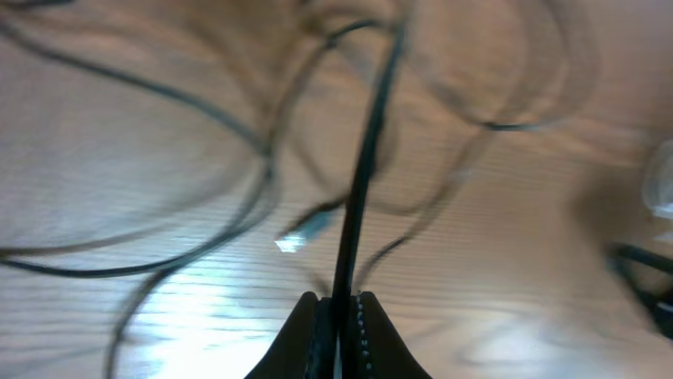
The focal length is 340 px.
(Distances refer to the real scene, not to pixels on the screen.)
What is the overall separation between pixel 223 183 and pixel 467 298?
0.262 metres

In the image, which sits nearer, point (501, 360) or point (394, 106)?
point (394, 106)

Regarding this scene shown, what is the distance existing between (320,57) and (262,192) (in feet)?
0.329

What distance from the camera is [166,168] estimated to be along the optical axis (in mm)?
210

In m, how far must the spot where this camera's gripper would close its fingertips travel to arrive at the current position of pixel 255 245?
0.159

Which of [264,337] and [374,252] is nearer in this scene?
[264,337]

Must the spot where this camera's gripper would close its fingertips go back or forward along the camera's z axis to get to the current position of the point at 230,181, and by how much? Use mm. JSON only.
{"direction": "forward", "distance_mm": 132}

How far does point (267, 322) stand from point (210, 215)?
9.6 cm

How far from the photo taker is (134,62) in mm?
191

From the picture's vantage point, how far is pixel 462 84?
0.284 m

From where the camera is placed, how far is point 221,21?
204 mm

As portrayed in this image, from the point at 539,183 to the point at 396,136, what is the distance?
7.19 inches

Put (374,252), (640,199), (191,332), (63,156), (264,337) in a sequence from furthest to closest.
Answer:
(640,199), (374,252), (264,337), (191,332), (63,156)

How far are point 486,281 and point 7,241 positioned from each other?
0.376 meters

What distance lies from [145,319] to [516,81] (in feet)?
1.155

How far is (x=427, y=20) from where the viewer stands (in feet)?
0.849

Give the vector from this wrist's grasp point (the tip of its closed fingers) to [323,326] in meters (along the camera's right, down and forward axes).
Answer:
(-0.003, -0.003, -0.018)

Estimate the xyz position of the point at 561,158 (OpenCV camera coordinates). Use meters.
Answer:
(0.232, -0.033, 0.354)

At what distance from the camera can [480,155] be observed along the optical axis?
0.308 m

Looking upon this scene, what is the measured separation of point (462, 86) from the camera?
28.5cm

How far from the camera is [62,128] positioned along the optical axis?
0.185 meters

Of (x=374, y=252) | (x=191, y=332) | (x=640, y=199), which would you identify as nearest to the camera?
(x=191, y=332)

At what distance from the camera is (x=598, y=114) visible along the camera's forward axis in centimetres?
36.2

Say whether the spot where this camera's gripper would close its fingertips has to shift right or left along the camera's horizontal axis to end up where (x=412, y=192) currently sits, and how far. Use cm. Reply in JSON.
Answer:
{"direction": "right", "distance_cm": 6.3}

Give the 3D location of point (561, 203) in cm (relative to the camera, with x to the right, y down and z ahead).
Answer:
(24.2, 1.5, 37.0)

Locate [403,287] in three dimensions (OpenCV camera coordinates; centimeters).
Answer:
(5.8, 8.8, 30.6)

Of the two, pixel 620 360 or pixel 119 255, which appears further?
pixel 620 360
